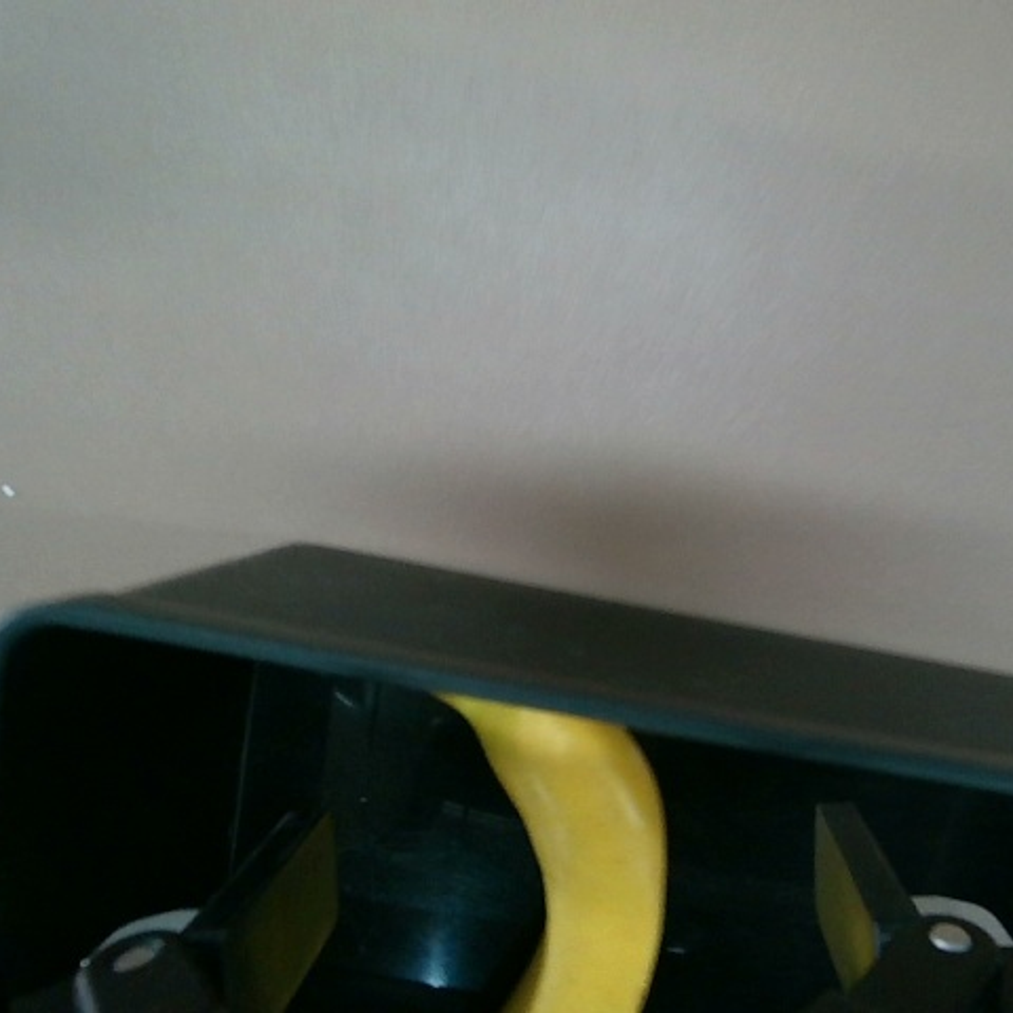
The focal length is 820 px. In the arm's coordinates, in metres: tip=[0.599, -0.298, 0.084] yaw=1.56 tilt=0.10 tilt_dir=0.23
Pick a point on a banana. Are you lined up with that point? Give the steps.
Banana: pixel (575, 775)
Going straight down, the gripper lands at: (590, 657)
Gap right in the picture ≈ -0.005 m
Gap up in the picture ≈ -0.022 m
Picture right, in the arm's axes = (cos(yaw), sin(yaw)) = (cos(1.56), sin(1.56)) = (0.011, 1.000)
Picture up, in the arm's axes = (-sin(yaw), cos(yaw)) = (-1.000, 0.011)
Move = gap right × picture right + gap up × picture up = -0.005 × (0.011, 1.000) + (-0.022) × (-1.000, 0.011) = (0.022, -0.005) m
Target = tip + move = (0.599, -0.298) + (0.022, -0.005) = (0.621, -0.303) m
Distance to move = √(0.022² + (-0.005)²) = 0.023 m
Lined up (within 0.02 m)? 0.023 ≥ 0.02, so no
